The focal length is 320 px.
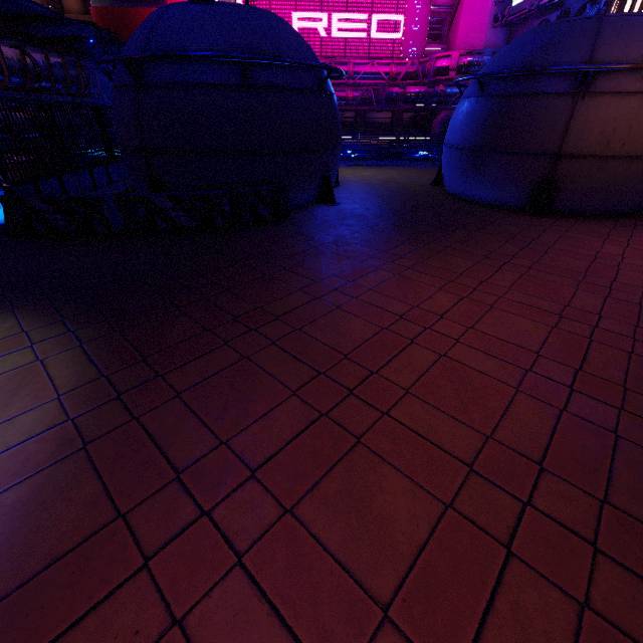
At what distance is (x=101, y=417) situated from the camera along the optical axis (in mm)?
3203

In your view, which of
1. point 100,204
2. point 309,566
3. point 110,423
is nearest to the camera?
point 309,566

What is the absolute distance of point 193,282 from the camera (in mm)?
5805

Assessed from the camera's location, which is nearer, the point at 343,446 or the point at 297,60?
the point at 343,446

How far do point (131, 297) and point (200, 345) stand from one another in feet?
6.57

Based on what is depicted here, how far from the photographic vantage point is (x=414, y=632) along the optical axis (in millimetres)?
1892

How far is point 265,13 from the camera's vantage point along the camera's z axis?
8.91 m

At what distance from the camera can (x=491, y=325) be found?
15.5ft

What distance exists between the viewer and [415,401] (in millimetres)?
3438

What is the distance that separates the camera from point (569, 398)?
3.50 metres

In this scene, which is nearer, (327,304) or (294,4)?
(327,304)

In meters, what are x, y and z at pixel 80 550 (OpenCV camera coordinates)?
(-1.67, 1.58, 2.23)

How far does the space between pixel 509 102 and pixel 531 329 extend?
8.99 metres

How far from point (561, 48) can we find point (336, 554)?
1345 centimetres

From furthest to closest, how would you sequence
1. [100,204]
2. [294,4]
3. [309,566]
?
[294,4]
[100,204]
[309,566]

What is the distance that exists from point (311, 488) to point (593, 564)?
6.56ft

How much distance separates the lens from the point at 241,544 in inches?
89.4

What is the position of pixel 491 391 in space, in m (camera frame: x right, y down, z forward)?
(1.90, 0.78, 3.58)

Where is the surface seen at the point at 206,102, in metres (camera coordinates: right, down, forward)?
(-2.93, -5.56, 8.18)

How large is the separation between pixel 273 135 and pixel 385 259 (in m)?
5.03

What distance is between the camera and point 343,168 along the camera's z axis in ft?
63.0

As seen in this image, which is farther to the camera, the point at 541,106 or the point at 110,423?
the point at 541,106

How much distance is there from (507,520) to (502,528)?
9 centimetres
